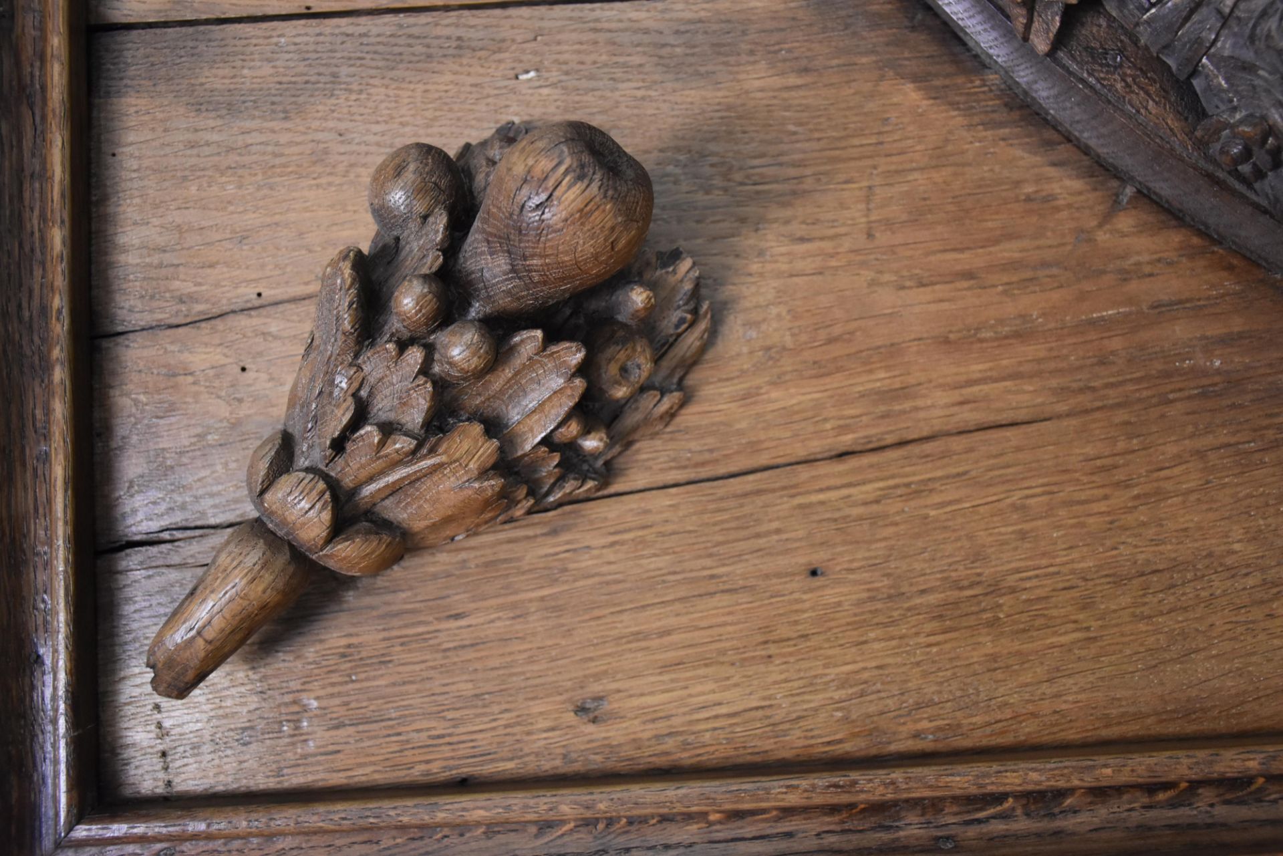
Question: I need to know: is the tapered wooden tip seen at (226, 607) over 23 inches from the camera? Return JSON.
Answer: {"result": false}

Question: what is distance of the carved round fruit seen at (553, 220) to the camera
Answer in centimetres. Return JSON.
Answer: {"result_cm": 41.9}

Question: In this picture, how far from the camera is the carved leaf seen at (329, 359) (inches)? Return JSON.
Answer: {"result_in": 18.1}

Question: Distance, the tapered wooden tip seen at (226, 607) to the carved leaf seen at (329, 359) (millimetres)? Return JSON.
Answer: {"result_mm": 95}

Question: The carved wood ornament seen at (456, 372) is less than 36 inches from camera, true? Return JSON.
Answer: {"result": true}

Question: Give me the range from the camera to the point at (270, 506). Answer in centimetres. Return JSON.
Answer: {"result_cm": 45.3}

